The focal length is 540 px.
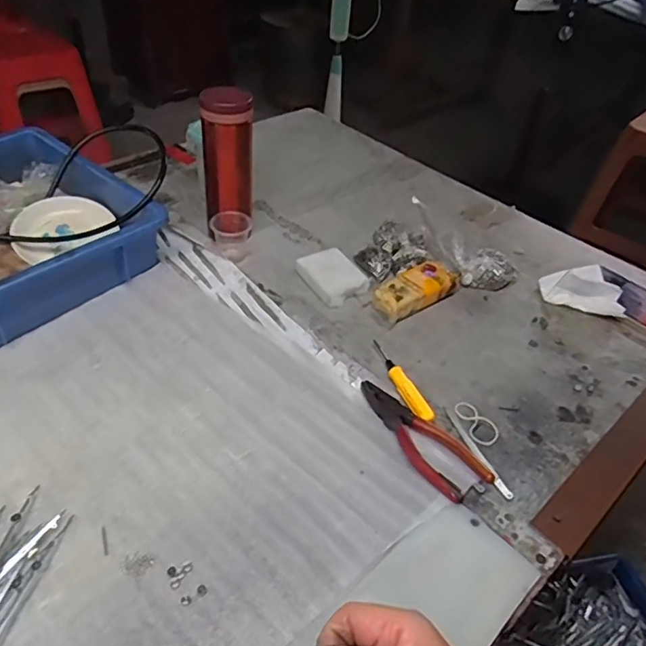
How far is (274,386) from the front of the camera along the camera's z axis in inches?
21.17

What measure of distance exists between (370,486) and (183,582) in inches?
6.43

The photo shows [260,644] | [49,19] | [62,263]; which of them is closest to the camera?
[260,644]

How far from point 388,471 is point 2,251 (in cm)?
48.4

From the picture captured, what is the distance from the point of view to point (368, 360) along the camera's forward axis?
1.887 feet

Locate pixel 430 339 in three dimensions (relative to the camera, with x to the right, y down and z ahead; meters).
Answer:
(0.118, 0.019, 0.599)

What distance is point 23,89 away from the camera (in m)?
1.522

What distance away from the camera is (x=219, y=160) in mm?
642

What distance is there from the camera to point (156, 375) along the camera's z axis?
53.6cm

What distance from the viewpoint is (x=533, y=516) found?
1.495 feet

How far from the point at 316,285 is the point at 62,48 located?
135.2cm

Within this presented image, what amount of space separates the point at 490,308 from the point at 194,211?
16.23 inches

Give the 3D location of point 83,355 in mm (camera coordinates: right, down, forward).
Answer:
(-241, 33, 543)

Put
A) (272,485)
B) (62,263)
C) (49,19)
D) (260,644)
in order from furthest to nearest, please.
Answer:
(49,19)
(62,263)
(272,485)
(260,644)

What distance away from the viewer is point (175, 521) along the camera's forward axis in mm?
427

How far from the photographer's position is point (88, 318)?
1.908ft

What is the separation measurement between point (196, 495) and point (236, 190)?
377mm

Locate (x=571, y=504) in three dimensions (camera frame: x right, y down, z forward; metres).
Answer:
(0.208, 0.152, 0.459)

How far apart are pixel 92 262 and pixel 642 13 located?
1.639 m

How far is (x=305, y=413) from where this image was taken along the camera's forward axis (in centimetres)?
51.4

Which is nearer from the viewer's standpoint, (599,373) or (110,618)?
(110,618)

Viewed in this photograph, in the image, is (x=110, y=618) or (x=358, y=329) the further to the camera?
(x=358, y=329)

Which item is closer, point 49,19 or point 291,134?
point 291,134
